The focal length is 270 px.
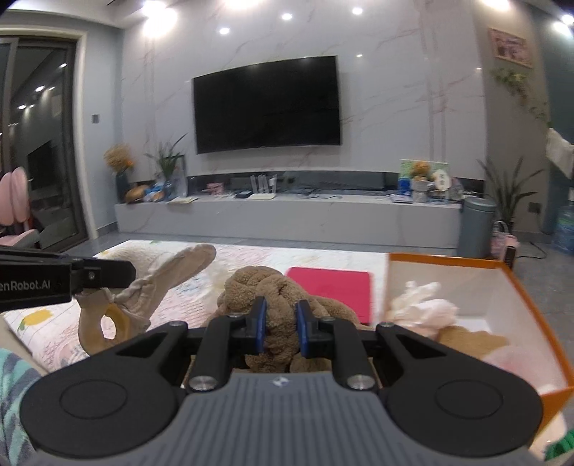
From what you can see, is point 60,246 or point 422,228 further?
point 60,246

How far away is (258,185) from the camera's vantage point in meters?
2.04

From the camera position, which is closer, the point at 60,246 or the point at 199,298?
the point at 199,298

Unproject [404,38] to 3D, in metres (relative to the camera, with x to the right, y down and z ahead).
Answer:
(0.854, -1.459, 1.378)

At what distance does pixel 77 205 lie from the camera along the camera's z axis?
2139 mm

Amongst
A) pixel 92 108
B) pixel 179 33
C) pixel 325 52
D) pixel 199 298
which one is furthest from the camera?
pixel 92 108

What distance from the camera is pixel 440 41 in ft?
4.27

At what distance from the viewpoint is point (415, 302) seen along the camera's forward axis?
30.7 centimetres

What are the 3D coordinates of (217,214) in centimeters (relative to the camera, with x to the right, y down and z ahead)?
(-52.0, -21.0, 202.2)

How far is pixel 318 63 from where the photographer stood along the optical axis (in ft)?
5.10

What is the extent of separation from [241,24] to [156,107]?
1.08 meters

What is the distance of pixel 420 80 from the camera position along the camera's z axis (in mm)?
1473

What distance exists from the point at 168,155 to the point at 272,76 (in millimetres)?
1153

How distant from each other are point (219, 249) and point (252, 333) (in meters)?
0.69

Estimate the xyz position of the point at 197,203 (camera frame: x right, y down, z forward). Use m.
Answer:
(-0.697, -0.309, 2.042)

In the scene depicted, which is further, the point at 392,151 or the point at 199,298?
the point at 392,151

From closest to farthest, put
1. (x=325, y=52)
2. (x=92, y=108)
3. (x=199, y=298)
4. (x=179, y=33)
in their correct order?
(x=199, y=298) < (x=325, y=52) < (x=179, y=33) < (x=92, y=108)

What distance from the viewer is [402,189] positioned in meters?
1.78

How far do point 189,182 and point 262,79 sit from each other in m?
1.11

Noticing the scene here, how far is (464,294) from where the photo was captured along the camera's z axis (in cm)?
37.8

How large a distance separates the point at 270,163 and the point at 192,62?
117.3 centimetres

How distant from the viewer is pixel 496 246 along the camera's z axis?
1.34m

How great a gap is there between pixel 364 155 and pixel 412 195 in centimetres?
44.2
